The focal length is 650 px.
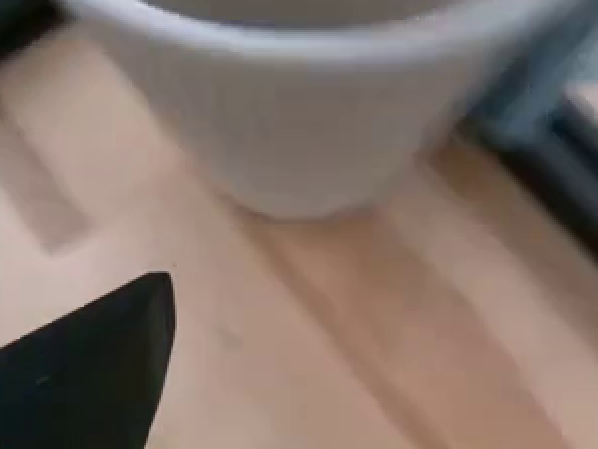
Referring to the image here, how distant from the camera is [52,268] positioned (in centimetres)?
16.6

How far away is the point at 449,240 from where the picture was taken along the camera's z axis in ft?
0.556

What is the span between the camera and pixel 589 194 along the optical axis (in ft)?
0.516

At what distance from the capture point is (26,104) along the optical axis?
0.583 ft

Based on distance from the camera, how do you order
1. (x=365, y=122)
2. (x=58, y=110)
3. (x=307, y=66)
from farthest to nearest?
(x=58, y=110) → (x=365, y=122) → (x=307, y=66)

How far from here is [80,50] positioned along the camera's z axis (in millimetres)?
182

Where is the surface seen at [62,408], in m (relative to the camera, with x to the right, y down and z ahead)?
(-0.026, 0.020, 0.074)

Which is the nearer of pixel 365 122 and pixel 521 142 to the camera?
pixel 365 122

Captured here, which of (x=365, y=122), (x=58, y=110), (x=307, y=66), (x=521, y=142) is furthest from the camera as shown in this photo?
(x=58, y=110)

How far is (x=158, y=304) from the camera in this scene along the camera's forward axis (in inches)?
3.93

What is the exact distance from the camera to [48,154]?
0.174 metres

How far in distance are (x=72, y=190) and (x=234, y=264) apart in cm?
4.6

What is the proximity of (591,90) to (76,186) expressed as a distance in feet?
0.449

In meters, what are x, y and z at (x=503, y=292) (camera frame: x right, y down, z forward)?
(0.054, 0.018, 0.166)

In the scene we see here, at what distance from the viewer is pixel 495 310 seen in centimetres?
16.5

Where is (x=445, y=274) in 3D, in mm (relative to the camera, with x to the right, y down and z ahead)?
(38, 13, 167)

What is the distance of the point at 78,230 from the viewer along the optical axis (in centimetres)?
16.9

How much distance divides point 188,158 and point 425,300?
7.3 cm

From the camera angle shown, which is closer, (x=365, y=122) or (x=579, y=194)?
(x=365, y=122)

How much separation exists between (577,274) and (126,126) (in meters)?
0.127

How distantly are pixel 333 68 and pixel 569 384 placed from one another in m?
0.126

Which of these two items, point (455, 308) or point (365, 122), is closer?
point (365, 122)

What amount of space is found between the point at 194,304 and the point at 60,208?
0.043 meters
